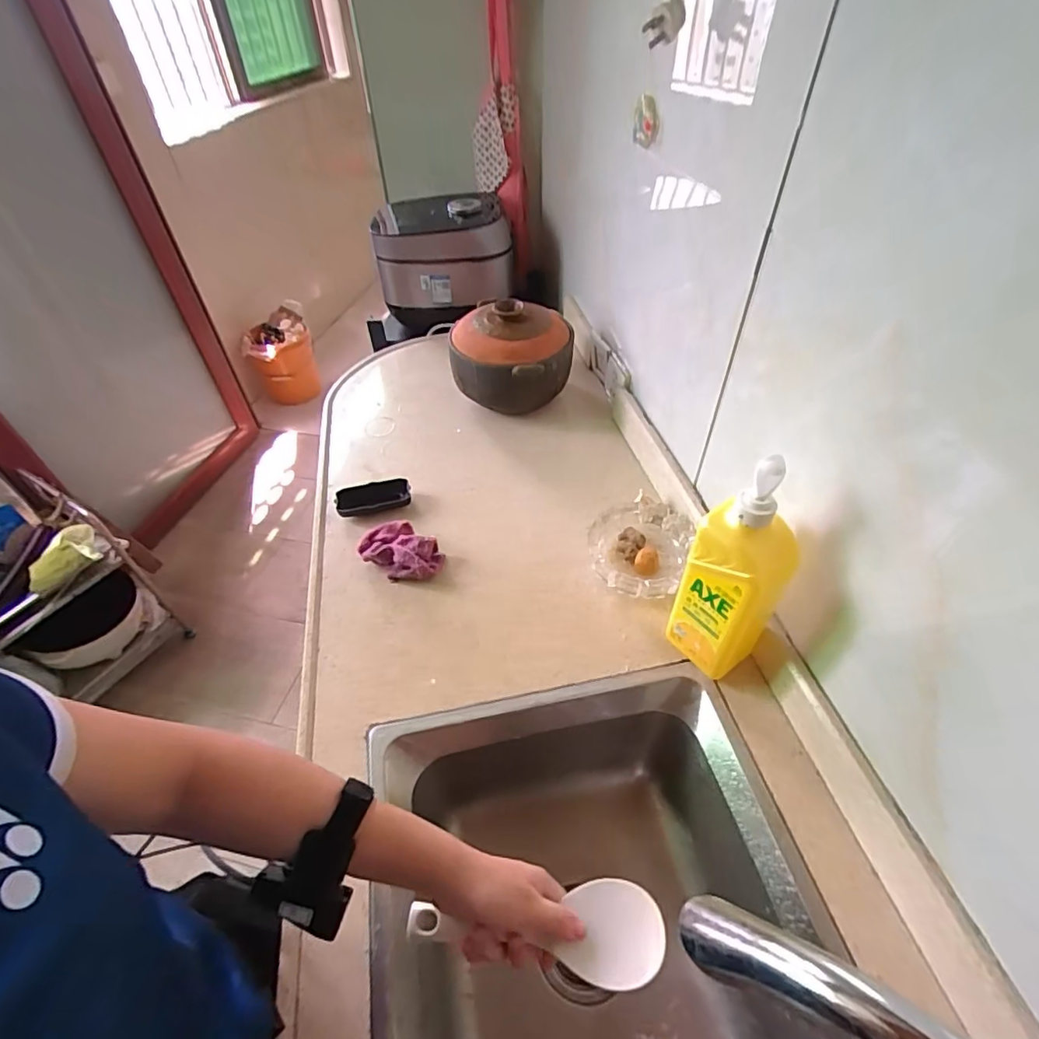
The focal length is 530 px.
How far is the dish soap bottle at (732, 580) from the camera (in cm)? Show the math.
Opposite edges: (784, 460), (681, 653)
Actual size: about 22.8 cm
Size in pixels = sqrt((784 - 681)^2 + (653 - 460)^2) = 219 px
Distance from the camera = focal length * actual size / size in pixels = 530 * 22.8 / 219 = 55.2 cm
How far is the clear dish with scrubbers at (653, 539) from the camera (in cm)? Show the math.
Opposite edges: (588, 535), (694, 535)
Actual size: about 14.8 cm
Size in pixels = 694 - 588 = 106 px
Distance from the camera = focal length * actual size / size in pixels = 530 * 14.8 / 106 = 74.0 cm
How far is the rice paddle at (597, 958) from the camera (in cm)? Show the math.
Opposite edges: (411, 904), (658, 974)
Actual size: about 19.9 cm
Size in pixels = sqrt((658 - 411)^2 + (974 - 904)^2) = 257 px
Distance from the camera = focal length * actual size / size in pixels = 530 * 19.9 / 257 = 41.0 cm
